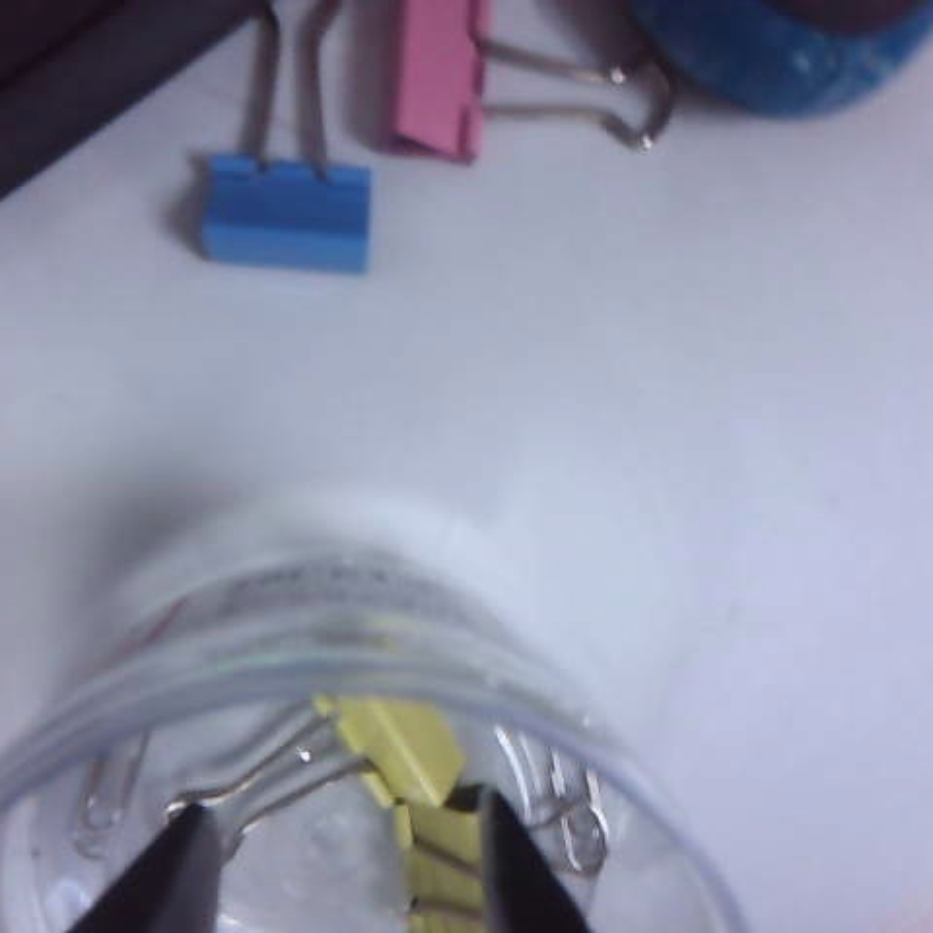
### Which is horizontally closer to the right edge of the image, the pink clip at [442, 78] or the blue clip at [288, 212]?
the pink clip

### Which direction, left or right in the image, do you nudge the pink clip at [442, 78] to move it farther from the blue clip at [288, 212]?
right

